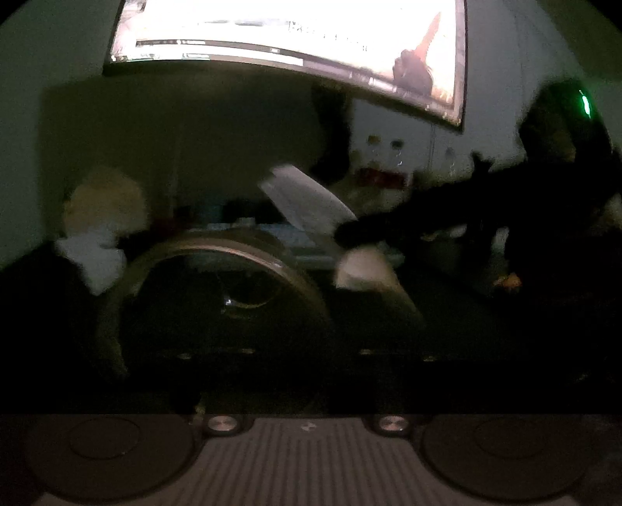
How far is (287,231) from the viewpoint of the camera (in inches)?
20.52

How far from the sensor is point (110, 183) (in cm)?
43.6

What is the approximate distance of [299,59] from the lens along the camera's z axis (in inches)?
15.39

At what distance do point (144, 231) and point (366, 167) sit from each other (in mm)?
587

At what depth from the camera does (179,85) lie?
1.814ft

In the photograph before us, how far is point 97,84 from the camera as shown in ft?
1.53

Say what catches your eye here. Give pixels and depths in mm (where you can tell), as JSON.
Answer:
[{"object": "tissue", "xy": [307, 202]}, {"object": "lit curved monitor", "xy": [292, 47], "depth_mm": 379}, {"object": "round clear glass container", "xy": [218, 304]}]

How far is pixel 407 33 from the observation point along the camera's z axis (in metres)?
0.44

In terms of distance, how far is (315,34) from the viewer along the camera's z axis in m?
0.38

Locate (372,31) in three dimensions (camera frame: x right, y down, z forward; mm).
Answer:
(106, -441, 415)

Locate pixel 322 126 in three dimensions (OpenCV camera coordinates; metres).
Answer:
(0.019, -0.364, 0.708)

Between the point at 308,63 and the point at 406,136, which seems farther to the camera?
the point at 406,136

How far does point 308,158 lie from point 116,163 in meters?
0.49

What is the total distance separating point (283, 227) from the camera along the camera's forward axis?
1.751ft

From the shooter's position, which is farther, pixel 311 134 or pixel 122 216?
pixel 311 134

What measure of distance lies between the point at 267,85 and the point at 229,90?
93 millimetres

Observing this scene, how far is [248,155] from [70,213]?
0.44 metres
